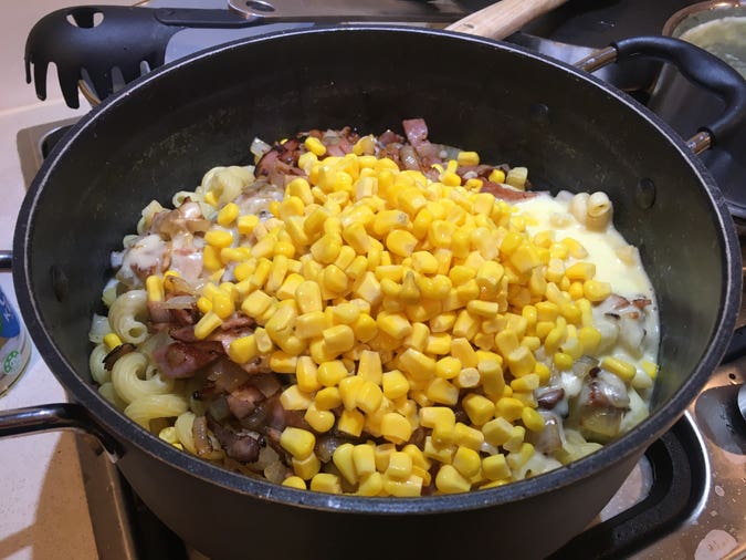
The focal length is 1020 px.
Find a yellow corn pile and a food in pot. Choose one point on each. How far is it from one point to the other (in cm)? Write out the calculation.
Yellow corn pile: at (400, 320), depth ≈ 41.8 cm
Food in pot: at (378, 318), depth ≈ 41.9 cm
Difference across the image ≈ 0.9 cm
Depth difference = 41.9 - 41.8 = 0.1 cm
Distance = √(difference across the image² + depth difference²) = √(0.9² + 0.1²) = 0.9 cm
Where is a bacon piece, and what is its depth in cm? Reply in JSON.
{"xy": [186, 358], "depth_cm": 43.1}
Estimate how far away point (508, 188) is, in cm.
53.2
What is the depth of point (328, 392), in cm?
40.7
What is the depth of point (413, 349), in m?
0.416
